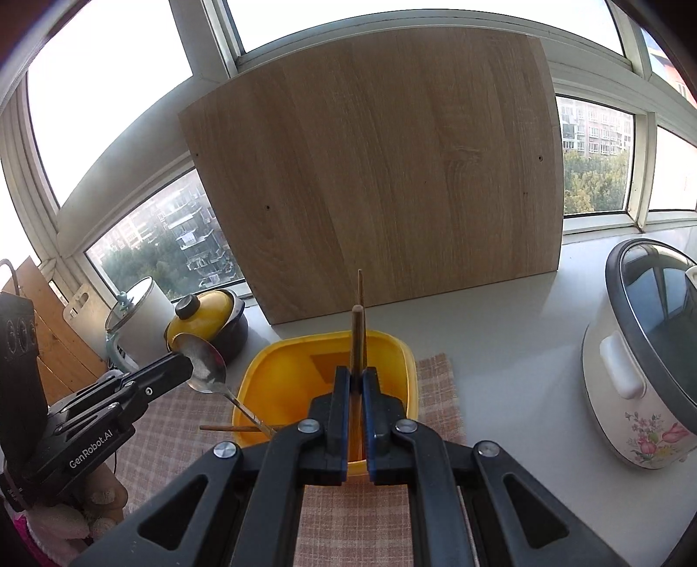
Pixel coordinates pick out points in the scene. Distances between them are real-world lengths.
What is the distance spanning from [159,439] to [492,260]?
25.73 inches

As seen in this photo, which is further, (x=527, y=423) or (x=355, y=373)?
(x=527, y=423)

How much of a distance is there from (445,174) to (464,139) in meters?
0.059

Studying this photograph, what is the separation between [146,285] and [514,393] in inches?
27.73

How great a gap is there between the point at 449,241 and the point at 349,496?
36.4 cm

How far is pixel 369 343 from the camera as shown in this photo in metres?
0.225

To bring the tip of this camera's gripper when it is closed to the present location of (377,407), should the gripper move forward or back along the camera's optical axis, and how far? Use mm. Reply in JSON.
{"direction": "back", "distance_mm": 40}

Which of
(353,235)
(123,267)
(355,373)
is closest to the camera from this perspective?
(355,373)

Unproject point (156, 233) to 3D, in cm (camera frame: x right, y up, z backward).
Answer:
(-47.7, 17.2, -51.6)

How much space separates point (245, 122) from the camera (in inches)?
11.05

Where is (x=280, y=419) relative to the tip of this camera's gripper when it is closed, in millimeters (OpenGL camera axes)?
(-72, -81, -118)

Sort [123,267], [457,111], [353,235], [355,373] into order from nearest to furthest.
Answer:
[355,373] → [457,111] → [353,235] → [123,267]

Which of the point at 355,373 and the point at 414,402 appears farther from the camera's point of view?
the point at 414,402

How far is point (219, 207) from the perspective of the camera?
1.180ft

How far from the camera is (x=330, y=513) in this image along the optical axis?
0.749 feet

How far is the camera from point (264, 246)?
0.393m

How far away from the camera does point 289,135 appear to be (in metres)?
0.295

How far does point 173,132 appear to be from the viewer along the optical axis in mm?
296

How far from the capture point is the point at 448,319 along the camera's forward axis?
0.388 metres

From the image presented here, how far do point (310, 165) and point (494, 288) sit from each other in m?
0.345

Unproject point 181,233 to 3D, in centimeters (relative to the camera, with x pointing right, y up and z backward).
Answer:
(-40.0, 16.3, -52.6)

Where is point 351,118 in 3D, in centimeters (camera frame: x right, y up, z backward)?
(0.1, 23.2, -28.0)

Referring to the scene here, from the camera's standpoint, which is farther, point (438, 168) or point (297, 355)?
point (438, 168)

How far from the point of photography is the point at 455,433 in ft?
0.846

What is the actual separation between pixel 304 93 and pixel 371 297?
329 mm

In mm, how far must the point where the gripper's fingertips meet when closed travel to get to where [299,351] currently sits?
127

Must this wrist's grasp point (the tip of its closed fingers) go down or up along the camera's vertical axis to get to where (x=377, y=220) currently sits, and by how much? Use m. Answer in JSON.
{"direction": "up", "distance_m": 0.153}
